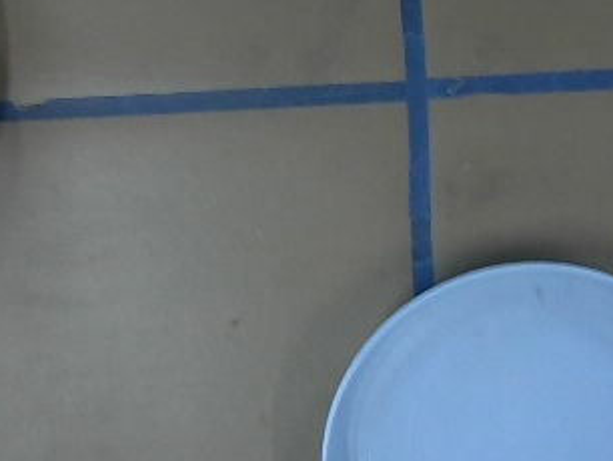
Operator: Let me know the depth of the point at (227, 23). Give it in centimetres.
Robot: Roughly 44.2 centimetres.
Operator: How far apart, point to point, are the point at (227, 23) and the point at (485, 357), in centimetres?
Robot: Around 20.4 centimetres, point to point.
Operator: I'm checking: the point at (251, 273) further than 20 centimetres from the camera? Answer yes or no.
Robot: Yes.
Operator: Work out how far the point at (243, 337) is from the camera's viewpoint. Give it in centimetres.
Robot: It's about 46.9 centimetres away.
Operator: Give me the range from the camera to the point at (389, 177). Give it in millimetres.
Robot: Its depth is about 447 millimetres.
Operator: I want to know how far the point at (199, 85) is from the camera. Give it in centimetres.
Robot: Estimated at 44.8 centimetres.
